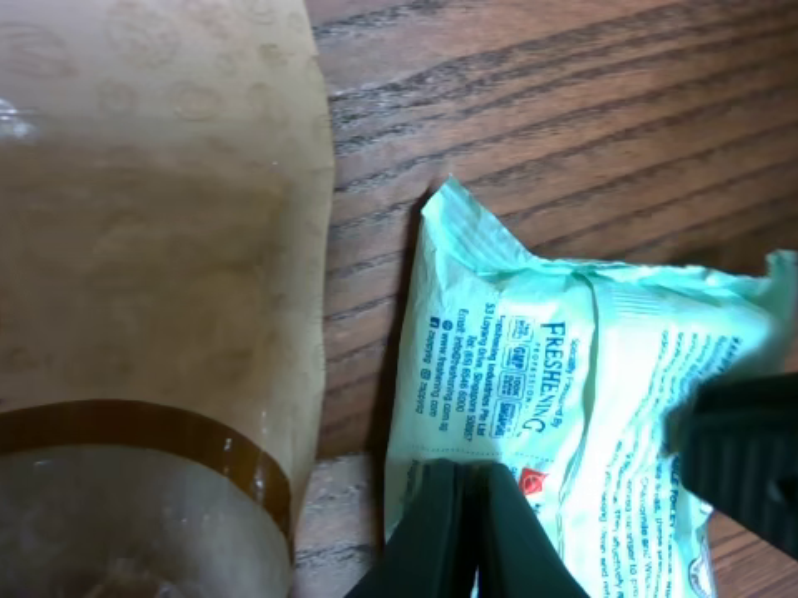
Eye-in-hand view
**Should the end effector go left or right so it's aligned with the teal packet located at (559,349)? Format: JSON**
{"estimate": "right"}

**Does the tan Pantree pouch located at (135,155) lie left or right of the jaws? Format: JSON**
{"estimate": "left"}

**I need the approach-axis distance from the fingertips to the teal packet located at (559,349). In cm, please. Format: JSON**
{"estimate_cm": 1.2}

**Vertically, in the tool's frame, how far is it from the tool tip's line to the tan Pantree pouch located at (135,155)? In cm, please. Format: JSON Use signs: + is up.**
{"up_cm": 5.9}

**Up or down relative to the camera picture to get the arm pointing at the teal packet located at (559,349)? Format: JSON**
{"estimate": "up"}

